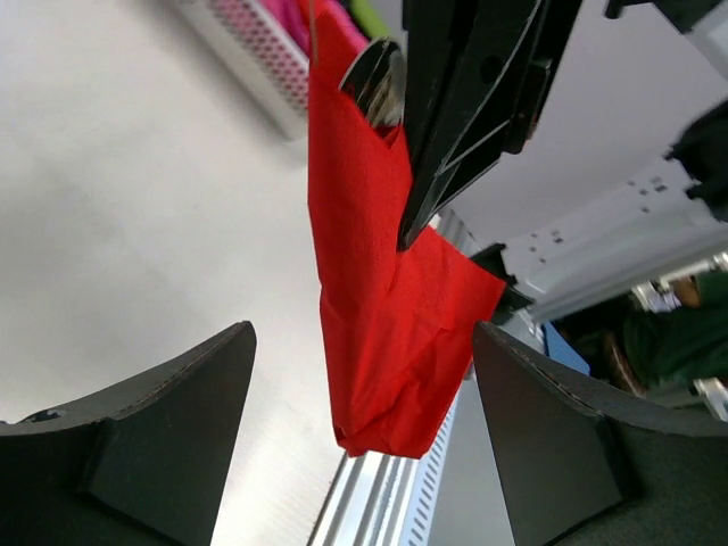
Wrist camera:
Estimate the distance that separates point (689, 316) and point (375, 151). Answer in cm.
approximately 213.0 centimeters

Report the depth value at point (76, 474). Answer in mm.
approximately 61 millimeters

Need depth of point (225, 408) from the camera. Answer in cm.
approximately 12.2 centimeters

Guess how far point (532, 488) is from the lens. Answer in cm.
approximately 9.8 centimeters

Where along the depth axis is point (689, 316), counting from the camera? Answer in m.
approximately 1.823 meters

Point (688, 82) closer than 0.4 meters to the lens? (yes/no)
no

